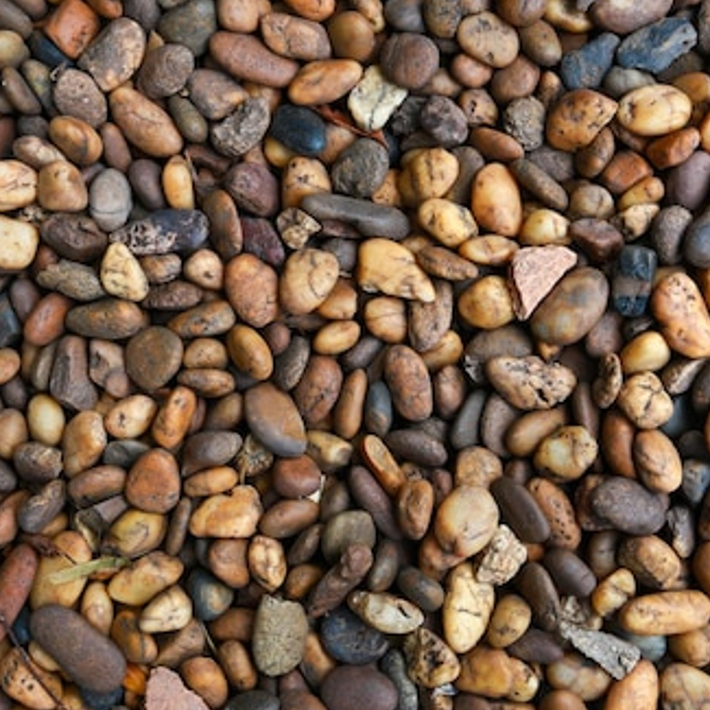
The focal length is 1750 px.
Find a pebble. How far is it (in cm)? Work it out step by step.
Position in the image: (77, 647)
Edge pixels: (36, 610), (119, 684)
Span in pixels = sqrt((119 - 36)**2 + (684 - 610)**2) = 111 px
Actual span ~ 3.0 cm
Distance from the camera = focal length * actual span / span in pixels = 1750 * 3.0 / 111 = 47.3 cm
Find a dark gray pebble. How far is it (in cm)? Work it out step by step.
Position in the image: (164, 232)
Edge pixels: (112, 239), (208, 226)
Span in pixels = sqrt((208 - 112)**2 + (239 - 226)**2) = 97 px
Actual span ~ 2.6 cm
Distance from the camera = focal length * actual span / span in pixels = 1750 * 2.6 / 97 = 46.9 cm
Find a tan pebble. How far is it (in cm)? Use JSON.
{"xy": [667, 612], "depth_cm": 47.4}
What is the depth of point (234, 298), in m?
0.477
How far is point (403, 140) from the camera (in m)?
0.496
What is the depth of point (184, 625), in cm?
47.5
